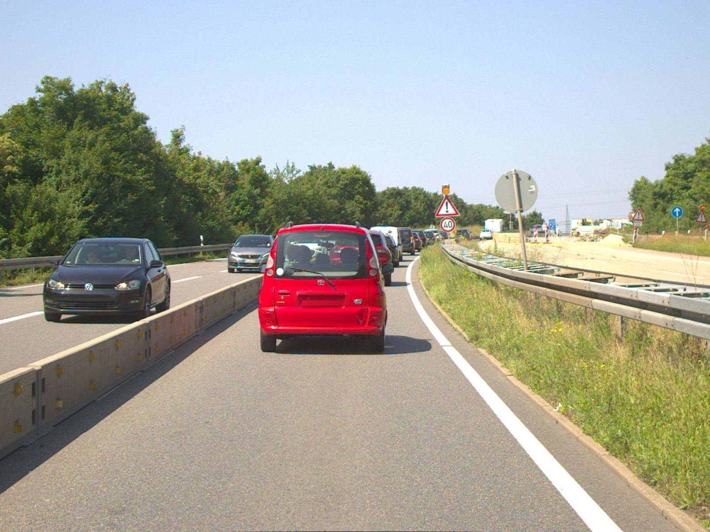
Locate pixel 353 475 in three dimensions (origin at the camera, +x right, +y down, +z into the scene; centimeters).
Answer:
(-1, 133, 972)

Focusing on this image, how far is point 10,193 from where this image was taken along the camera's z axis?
60.9 meters

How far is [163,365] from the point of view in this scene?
17.4 meters

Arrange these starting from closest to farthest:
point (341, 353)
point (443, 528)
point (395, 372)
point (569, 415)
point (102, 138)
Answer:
point (443, 528) → point (569, 415) → point (395, 372) → point (341, 353) → point (102, 138)

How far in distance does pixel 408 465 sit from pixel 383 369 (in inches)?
282

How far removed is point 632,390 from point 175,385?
16.1ft

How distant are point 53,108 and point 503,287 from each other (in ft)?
160

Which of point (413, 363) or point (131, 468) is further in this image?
point (413, 363)

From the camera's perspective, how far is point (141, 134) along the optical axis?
7497cm

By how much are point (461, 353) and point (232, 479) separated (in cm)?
1013

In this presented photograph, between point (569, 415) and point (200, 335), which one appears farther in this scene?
point (200, 335)

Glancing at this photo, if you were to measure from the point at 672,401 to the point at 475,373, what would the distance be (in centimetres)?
554

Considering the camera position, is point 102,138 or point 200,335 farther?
point 102,138

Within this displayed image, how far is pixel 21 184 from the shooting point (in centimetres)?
6694

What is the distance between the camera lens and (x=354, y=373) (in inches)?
656

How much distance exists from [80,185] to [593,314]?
51.5m

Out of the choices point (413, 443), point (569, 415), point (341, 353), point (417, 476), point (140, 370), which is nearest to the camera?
point (417, 476)

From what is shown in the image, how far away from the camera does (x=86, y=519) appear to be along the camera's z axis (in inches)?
322

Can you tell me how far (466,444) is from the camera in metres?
11.1

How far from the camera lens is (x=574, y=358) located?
50.5 ft

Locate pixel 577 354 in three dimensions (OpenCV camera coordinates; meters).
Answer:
(2.27, 0.89, 15.54)

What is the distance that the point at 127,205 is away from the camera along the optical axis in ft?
227

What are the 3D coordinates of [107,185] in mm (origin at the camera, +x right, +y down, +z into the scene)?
(-11076, -3581, 68008)
